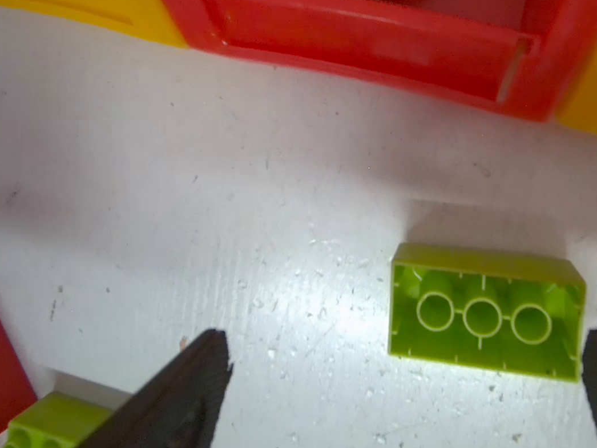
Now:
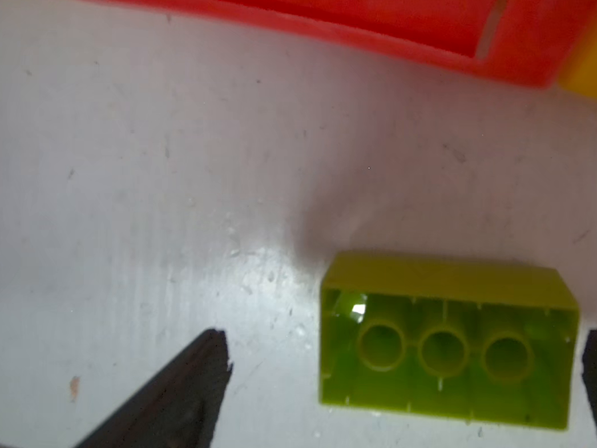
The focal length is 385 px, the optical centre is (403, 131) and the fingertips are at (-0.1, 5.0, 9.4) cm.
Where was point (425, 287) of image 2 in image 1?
[468, 266]
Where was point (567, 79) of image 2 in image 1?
[560, 116]
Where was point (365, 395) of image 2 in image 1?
[422, 349]
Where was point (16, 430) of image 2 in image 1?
[135, 379]
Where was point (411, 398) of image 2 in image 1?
[457, 352]
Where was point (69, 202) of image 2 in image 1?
[192, 200]
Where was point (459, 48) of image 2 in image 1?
[485, 95]
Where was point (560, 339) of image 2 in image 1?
[572, 309]
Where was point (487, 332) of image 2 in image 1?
[516, 302]
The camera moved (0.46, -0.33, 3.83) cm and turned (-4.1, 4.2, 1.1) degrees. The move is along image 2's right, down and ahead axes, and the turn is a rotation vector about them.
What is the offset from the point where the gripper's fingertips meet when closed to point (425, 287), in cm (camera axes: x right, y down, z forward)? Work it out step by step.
Match in image 1: (468, 266)
Lens distortion: small
Corrected for the turn = (468, 266) rotated by (4.1, -4.2, -1.1) degrees = (440, 234)
Shift in y = 234 − 287 = -53 px
Pixels from centre = 234 − 131 = 103 px
Depth = (focal length × move down − pixels from centre × move ahead) ÷ shift = (385 × (-0.33) − 103 × 3.83) ÷ (-53) = (-127.05 − 394.49) ÷ (-53) = -521.54 ÷ (-53) = 9.8 cm
Right of the camera ≈ 0.6 cm
Down from the camera ≈ 3.7 cm
From the fingertips = (right, down, depth) − fingertips = (0.6, 3.7, 9.8) − (-0.1, 5.0, 9.4) = (0.7, -1.3, 0.4) cm
Between the fingers? maybe
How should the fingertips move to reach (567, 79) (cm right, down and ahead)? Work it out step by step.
Match in image 1: (560, 116)
Lens distortion: small
Corrected for the turn = (560, 116) rotated by (4.1, -4.2, -1.1) degrees = (528, 86)
Shift in x = 528 − 567 = -39 px
Pixels from centre = 528 − 403 = 125 px
Depth = (focal length × move right − pixels from centre × move ahead) ÷ shift = (385 × 0.46 − 125 × 3.83) ÷ (-39) = (177.1 − 478.75) ÷ (-39) = -301.65 ÷ (-39) = 7.7 cm
Right of the camera = (x − centre x) × depth ÷ focal length = (567 − 403) × 7.7 ÷ 385 = 3.3 cm
Down from the camera = (y − centre y) × depth ÷ focal length = (79 − 131) × 7.7 ÷ 385 = -1.0 cm
From the fingertips = (right, down, depth) − fingertips = (3.3, -1.0, 7.7) − (-0.1, 5.0, 9.4) = (3.4, -6.0, -1.7) cm
Between the fingers? no
